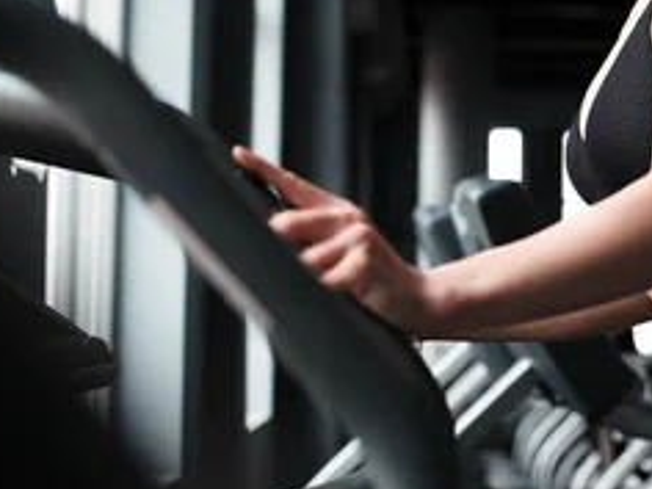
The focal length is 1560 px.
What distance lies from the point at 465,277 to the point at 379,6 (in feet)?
31.8

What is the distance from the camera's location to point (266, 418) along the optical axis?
6.22 meters

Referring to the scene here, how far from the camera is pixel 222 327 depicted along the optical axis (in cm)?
424

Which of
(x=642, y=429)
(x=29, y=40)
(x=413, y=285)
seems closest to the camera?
(x=29, y=40)

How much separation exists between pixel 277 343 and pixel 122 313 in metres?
3.30

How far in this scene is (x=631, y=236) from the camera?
99 cm

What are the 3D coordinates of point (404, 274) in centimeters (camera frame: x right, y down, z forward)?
(4, 2, 86)

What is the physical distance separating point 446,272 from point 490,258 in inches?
1.4

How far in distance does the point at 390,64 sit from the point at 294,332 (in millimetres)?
12393

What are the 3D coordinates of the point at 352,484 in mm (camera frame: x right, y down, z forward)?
(16, 143, 947)

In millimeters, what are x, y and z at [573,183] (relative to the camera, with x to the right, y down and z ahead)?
(226, -55, 1422)

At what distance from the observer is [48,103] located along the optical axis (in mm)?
429

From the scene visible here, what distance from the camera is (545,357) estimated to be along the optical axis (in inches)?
115

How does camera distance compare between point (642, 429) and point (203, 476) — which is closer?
point (203, 476)

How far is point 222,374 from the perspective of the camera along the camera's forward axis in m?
4.26

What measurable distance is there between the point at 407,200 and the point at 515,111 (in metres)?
1.49

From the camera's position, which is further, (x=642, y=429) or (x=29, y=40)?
(x=642, y=429)

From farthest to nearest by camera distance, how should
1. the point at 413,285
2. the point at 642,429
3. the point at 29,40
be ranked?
the point at 642,429 → the point at 413,285 → the point at 29,40

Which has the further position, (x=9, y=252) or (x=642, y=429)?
(x=642, y=429)

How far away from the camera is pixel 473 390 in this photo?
12.5ft

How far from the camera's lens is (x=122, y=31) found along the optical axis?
3.75m

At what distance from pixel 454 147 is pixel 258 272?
11.2m

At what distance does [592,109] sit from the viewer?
132cm
